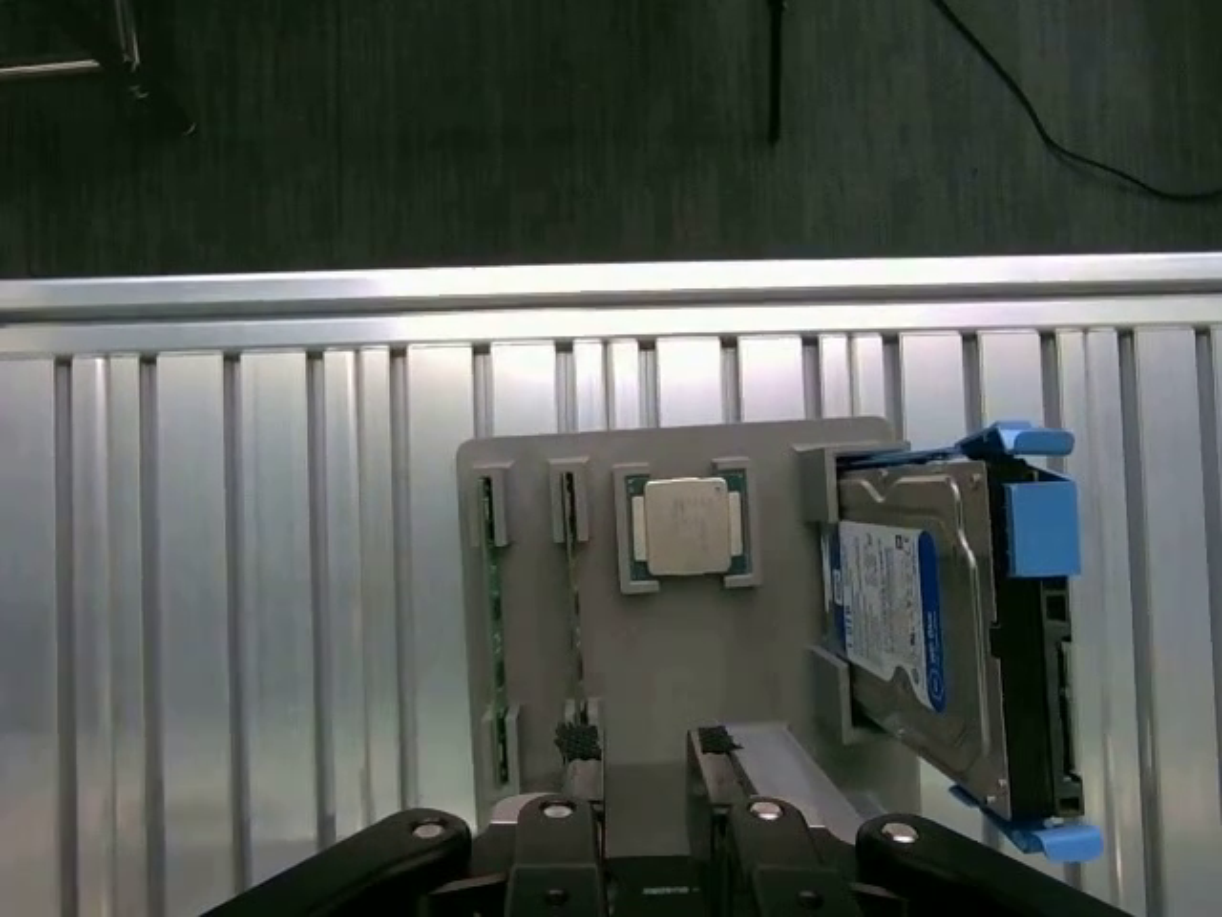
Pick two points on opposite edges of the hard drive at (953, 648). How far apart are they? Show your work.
Physical span ≈ 10.0 cm
Endpoints: (949, 460), (956, 781)
Apparent span = √((956 − 949)² + (781 − 460)²) = 321 px
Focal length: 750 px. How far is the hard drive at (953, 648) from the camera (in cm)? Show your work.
Distance from the camera = focal length × physical span ÷ apparent span = 750 × 10.0 ÷ 321 = 23.4 cm
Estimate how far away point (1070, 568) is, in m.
0.205
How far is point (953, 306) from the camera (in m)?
0.368
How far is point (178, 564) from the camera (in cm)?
35.2
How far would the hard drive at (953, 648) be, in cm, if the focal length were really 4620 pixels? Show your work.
Distance from the camera = focal length × physical span ÷ apparent span = 4620 × 10.0 ÷ 321 = 143.9 cm
